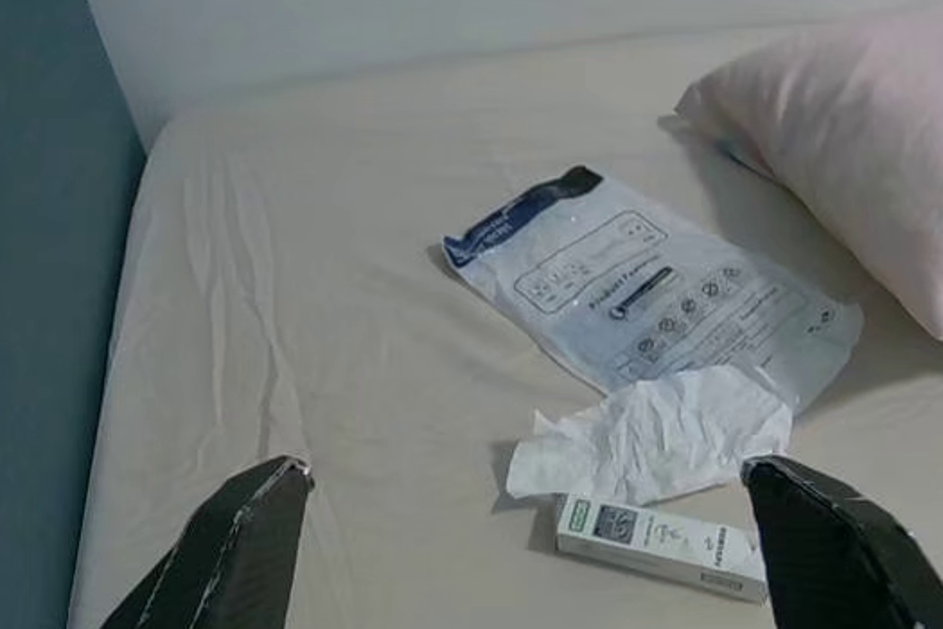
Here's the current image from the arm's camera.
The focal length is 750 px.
(1) Quick question, how long is the white paper near (676, 434), in cm? No need to be exact.
Solution: 20 cm
(2) Checking: how far is the white paper near (676, 434) from my camera right now, in cm? No need to be exact.
Solution: 52 cm
